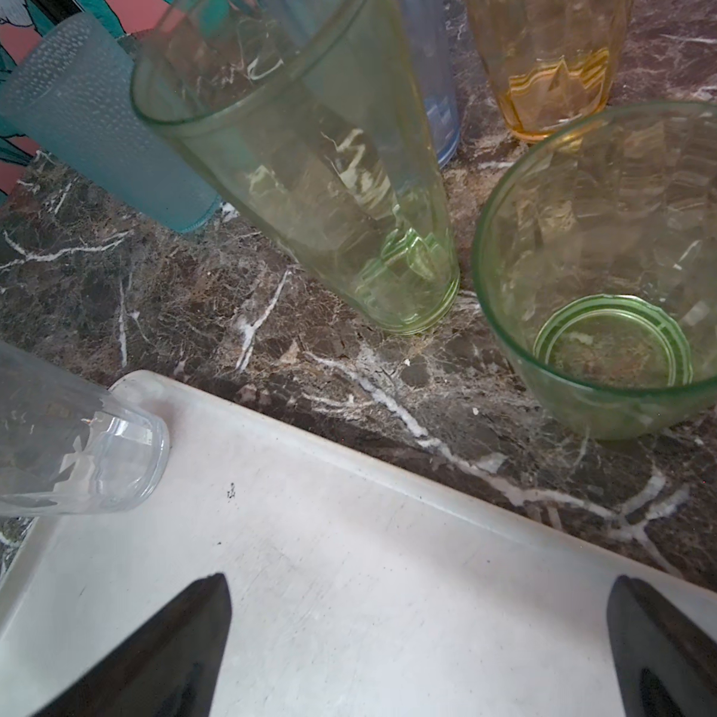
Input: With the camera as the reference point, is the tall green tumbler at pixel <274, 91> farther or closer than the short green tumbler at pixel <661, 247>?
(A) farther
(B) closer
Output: B
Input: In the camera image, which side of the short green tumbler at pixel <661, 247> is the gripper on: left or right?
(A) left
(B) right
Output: A
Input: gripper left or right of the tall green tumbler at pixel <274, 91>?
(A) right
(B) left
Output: A
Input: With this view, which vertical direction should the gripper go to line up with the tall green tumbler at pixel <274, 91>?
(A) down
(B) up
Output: B
